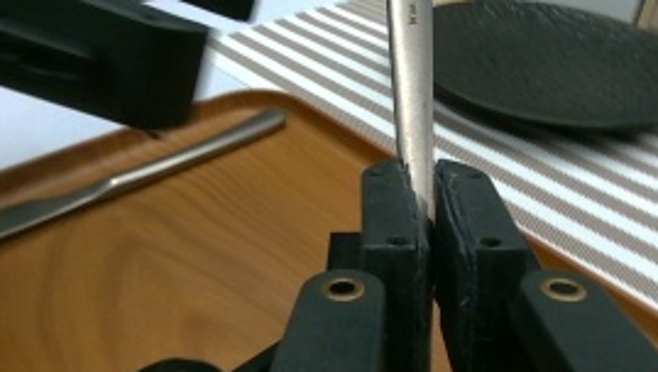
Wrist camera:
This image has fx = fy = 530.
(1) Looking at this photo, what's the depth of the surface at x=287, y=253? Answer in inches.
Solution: 9.1in from the camera.
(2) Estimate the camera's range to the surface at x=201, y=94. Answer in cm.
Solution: The surface at x=201, y=94 sits about 34.7cm away.
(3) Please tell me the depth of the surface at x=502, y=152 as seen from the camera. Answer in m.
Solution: Its depth is about 0.296m.
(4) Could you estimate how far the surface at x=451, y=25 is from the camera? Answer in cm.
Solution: I'd estimate 40.5cm.
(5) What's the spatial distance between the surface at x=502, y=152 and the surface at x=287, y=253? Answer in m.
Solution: It comes to 0.142m.
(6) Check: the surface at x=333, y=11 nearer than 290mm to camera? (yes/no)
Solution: no
